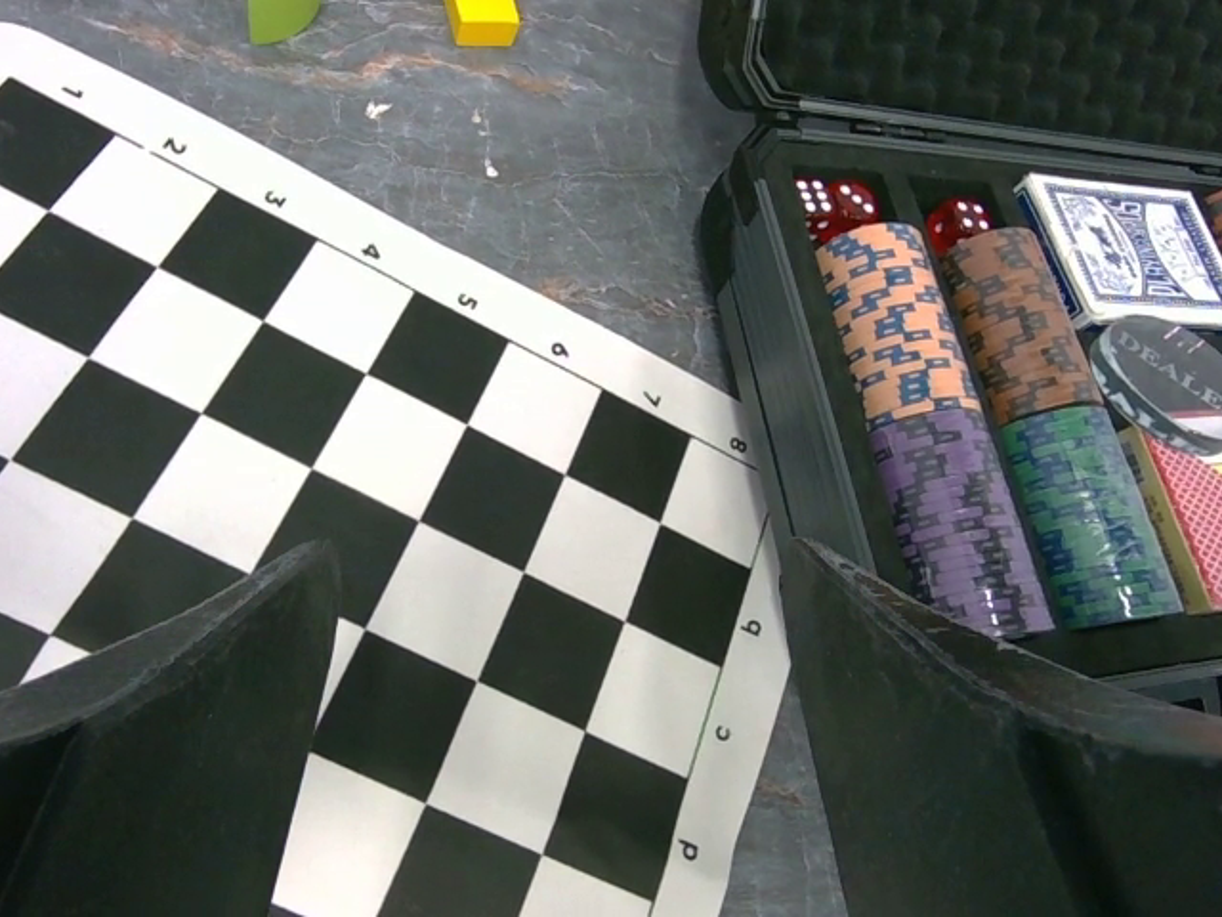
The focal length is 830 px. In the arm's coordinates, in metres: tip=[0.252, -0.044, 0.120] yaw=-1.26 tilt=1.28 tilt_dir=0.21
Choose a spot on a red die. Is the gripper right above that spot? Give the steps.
Red die: at (841, 205)
Where the gripper would land: (451, 658)
Error right in the image: about 0.126 m
Error up in the image: about 0.158 m
Image right, in the arm's axes = (cos(yaw), sin(yaw)) = (cos(-1.26), sin(-1.26)) = (0.306, -0.952)
Image up, in the arm's axes = (-sin(yaw), cos(yaw)) = (0.952, 0.306)
Move = error right * image right + error up * image up = 0.126 * (0.306, -0.952) + 0.158 * (0.952, 0.306) = (0.189, -0.072) m
New position = tip + move = (0.252, -0.044) + (0.189, -0.072) = (0.441, -0.116) m
Length of the move = sqrt(0.189^2 + (-0.072)^2) = 0.202 m
Lined up (within 0.02 m)? 0.202 >= 0.02, so no
